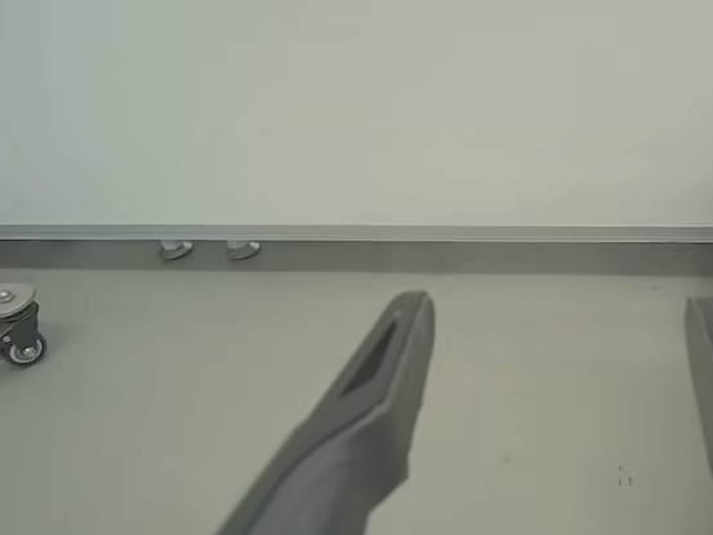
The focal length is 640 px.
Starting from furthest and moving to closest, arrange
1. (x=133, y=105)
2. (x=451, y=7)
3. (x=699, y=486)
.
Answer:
(x=133, y=105), (x=451, y=7), (x=699, y=486)

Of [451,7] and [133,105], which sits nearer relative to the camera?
[451,7]

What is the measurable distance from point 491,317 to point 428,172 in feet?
0.519

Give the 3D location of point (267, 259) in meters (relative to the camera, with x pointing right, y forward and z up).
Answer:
(-0.098, 0.796, 0.009)

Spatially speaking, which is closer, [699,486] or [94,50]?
[699,486]

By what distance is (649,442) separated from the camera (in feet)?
1.554

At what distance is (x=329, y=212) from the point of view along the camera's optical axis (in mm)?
679

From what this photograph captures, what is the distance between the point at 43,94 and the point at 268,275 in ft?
0.896

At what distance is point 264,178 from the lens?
0.677 metres

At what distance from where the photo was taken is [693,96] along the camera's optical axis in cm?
48.4

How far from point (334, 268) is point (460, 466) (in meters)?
0.311

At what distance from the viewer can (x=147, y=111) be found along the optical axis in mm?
665

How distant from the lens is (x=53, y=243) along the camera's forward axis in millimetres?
922

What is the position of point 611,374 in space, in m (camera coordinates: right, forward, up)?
(0.226, 0.535, -0.098)

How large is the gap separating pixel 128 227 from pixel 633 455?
580 mm

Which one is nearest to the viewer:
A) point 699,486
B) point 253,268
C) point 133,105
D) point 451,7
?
point 699,486

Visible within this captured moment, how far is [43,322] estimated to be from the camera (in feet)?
2.601

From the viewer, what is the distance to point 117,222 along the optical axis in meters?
0.772

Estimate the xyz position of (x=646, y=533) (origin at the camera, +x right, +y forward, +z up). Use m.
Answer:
(0.204, 0.420, -0.194)

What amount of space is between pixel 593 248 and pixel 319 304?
306 millimetres

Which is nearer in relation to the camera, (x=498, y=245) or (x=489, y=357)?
(x=489, y=357)

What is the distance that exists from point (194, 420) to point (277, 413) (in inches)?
2.98

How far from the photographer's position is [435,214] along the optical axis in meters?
0.642
